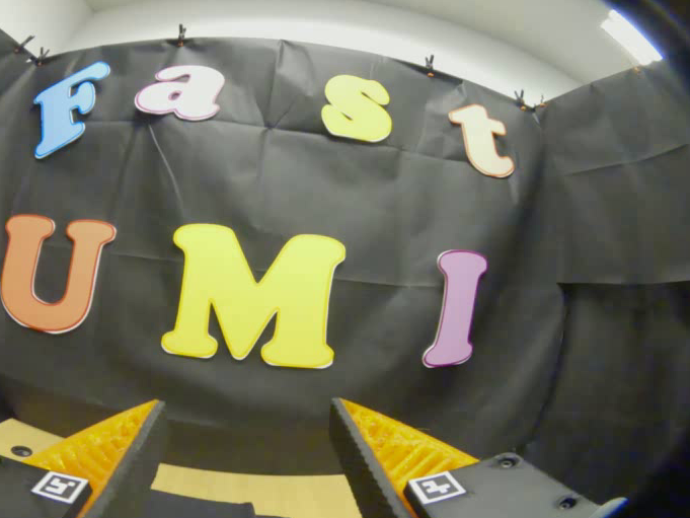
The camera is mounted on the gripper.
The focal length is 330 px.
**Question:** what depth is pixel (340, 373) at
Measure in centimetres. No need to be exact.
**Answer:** 63 cm

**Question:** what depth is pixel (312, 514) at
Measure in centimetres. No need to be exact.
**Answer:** 48 cm

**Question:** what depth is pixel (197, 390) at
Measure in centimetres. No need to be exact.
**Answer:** 54 cm

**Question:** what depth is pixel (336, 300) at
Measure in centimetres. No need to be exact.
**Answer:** 66 cm

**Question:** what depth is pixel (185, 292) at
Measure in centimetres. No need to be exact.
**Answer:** 56 cm

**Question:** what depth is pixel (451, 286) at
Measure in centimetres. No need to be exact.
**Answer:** 75 cm

